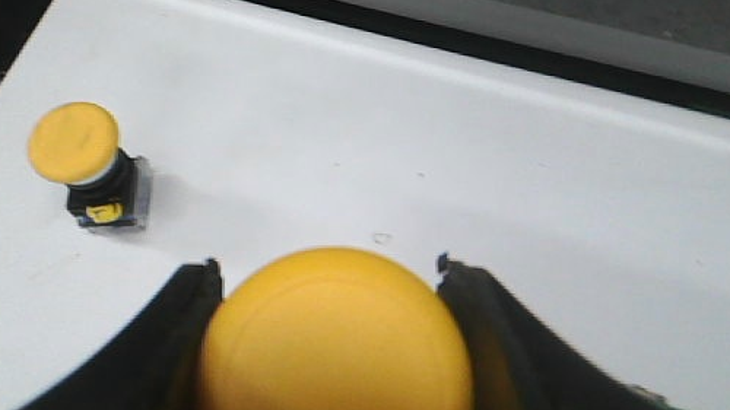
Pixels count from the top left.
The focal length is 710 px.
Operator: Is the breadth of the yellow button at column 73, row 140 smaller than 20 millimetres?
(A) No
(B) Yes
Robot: A
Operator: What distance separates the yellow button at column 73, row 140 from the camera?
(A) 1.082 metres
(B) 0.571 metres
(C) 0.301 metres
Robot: C
